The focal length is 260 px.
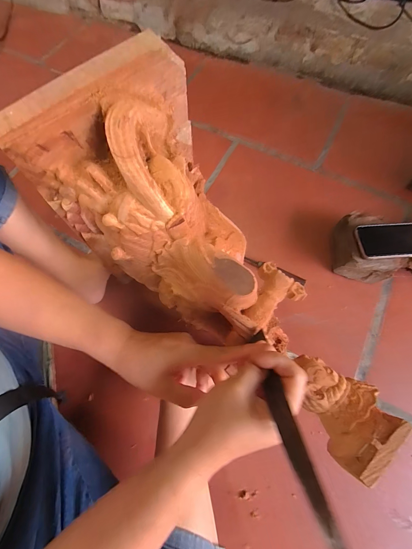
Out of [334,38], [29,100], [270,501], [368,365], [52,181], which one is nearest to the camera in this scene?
[29,100]

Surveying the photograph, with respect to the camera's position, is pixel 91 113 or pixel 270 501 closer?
pixel 91 113

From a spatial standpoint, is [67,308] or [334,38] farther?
[334,38]

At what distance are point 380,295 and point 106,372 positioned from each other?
0.637 meters

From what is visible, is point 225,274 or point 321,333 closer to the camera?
point 225,274

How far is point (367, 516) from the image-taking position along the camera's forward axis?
45.6cm

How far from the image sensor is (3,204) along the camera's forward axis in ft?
1.202

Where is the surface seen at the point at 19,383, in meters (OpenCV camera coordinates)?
(-0.233, 0.136, 0.324)

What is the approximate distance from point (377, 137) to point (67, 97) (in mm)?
849

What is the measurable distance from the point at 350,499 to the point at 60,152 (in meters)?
0.693

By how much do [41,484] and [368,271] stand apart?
0.660m

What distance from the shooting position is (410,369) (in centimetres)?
54.8

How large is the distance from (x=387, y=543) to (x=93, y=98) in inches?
30.67

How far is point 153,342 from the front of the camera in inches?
10.78

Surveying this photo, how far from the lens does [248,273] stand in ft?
0.938

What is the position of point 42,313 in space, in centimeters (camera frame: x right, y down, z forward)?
(-17.4, 4.1, 27.5)

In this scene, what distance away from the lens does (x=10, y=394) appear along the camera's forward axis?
300 mm

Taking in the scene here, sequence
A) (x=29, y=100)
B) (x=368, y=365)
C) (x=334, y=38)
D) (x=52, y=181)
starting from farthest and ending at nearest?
(x=334, y=38) → (x=368, y=365) → (x=52, y=181) → (x=29, y=100)

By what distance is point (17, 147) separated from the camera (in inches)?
9.61

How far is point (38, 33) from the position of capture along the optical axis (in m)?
1.065

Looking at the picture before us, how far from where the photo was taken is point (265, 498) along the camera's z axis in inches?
18.38

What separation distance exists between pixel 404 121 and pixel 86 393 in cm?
110.5

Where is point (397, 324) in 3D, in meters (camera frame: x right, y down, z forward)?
(0.427, 0.111, 0.584)
